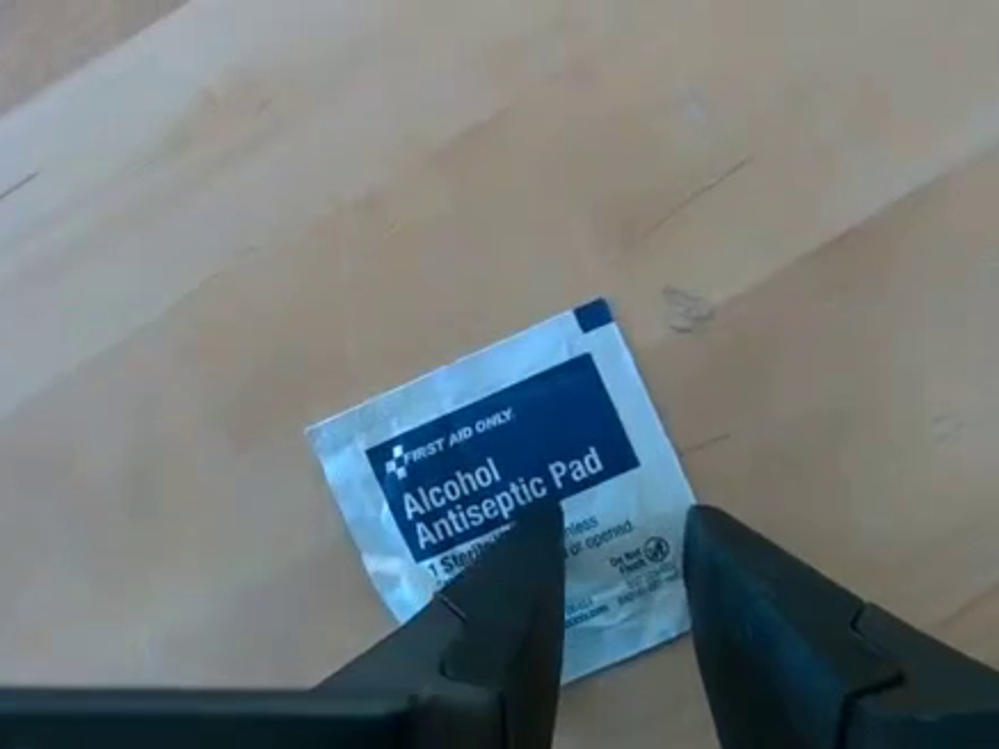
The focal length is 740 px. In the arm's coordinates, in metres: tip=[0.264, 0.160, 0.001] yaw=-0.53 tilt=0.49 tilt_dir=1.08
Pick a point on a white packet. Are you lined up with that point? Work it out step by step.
White packet: pixel (526, 425)
Going straight down, the gripper lands at: (633, 545)
Error right in the image ≈ -0.017 m
Error up in the image ≈ 0.020 m
Image right, in the arm's axes = (cos(yaw), sin(yaw)) = (cos(-0.53), sin(-0.53)) = (0.863, -0.506)
Image up, in the arm's axes = (-sin(yaw), cos(yaw)) = (0.506, 0.863)
Move = error right * image right + error up * image up = -0.017 * (0.863, -0.506) + 0.020 * (0.506, 0.863) = (-0.005, 0.026) m
Target = tip + move = (0.264, 0.160) + (-0.005, 0.026) = (0.259, 0.186) m
Length of the move = sqrt((-0.005)^2 + 0.026^2) = 0.026 m
Lined up (within 0.02 m)? 0.026 >= 0.02, so no
